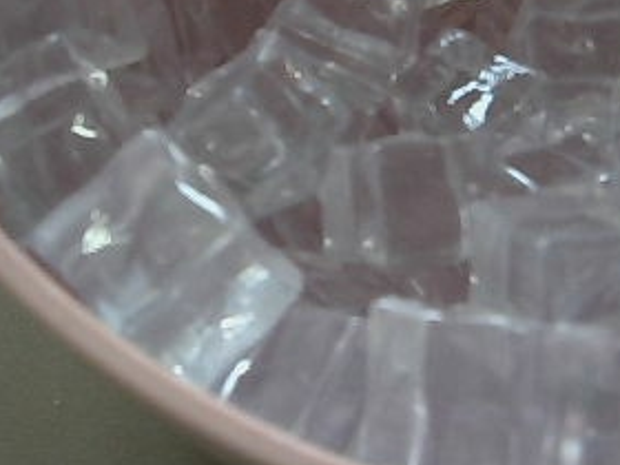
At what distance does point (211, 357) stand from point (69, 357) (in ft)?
0.28

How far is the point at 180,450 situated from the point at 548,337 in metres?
0.09

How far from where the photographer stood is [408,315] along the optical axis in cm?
13.4

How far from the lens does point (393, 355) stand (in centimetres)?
13.0

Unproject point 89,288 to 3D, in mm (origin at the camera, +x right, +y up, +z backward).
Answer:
(-27, -7, -129)

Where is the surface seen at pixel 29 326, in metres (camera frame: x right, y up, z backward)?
(-0.057, -0.019, -0.209)

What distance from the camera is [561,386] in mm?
127

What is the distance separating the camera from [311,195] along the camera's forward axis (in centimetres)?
18.4

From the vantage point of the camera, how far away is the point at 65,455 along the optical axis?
197 mm

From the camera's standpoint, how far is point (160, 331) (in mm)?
129

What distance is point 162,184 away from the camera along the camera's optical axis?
13.7cm

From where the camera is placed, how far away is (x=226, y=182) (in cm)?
17.7

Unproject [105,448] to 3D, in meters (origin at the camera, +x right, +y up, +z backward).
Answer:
(-0.039, -0.041, -0.198)

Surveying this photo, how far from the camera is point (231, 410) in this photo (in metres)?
0.11
